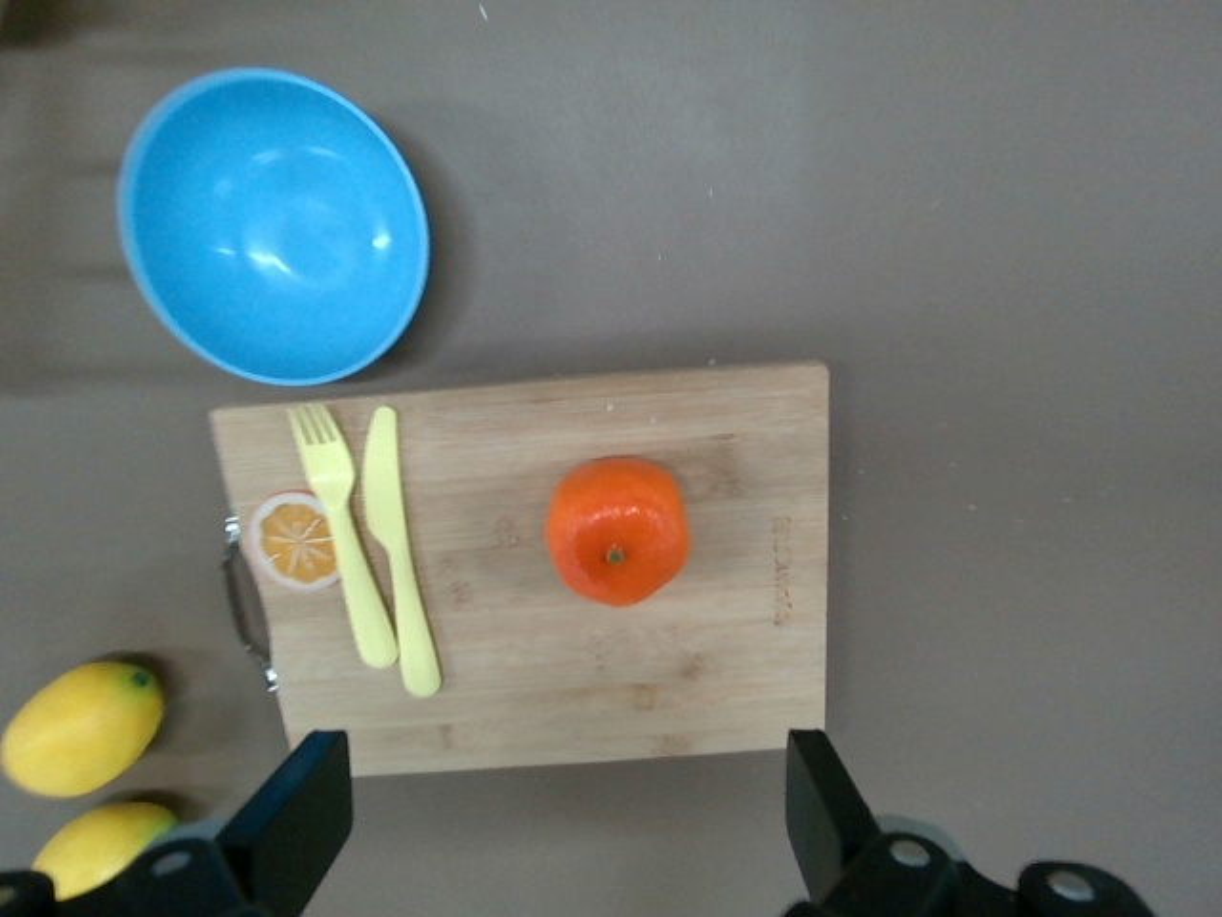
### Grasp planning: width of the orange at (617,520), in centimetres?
6.9

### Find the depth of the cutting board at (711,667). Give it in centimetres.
44.0

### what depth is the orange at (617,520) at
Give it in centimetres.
35.4

